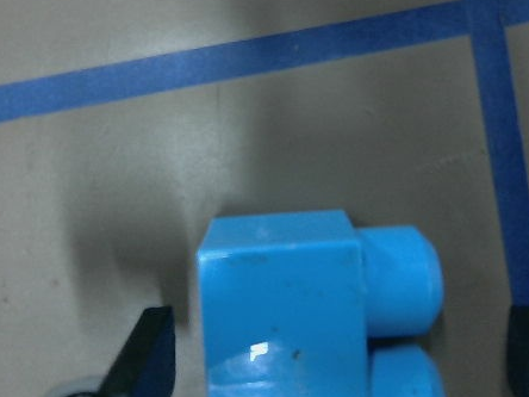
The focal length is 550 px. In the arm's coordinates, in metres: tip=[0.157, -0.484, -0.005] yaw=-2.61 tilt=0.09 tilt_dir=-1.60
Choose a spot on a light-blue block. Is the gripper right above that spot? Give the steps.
Light-blue block: at (299, 306)
Spot straight below the gripper: (345, 316)
Offset right in the image ≈ -0.014 m
Offset up in the image ≈ 0.016 m
Image right, in the arm's axes = (cos(yaw), sin(yaw)) = (cos(-2.61), sin(-2.61)) = (-0.862, -0.507)
Image up, in the arm's axes = (-sin(yaw), cos(yaw)) = (0.507, -0.862)
Move = offset right × image right + offset up × image up = -0.014 × (-0.862, -0.507) + 0.016 × (0.507, -0.862) = (0.020, -0.007) m
Goal = tip + move = (0.157, -0.484) + (0.020, -0.007) = (0.177, -0.491) m
Distance to move = √(0.020² + (-0.007)²) = 0.021 m
Lined up (within 0.02 m)? 0.021 ≥ 0.02, so no
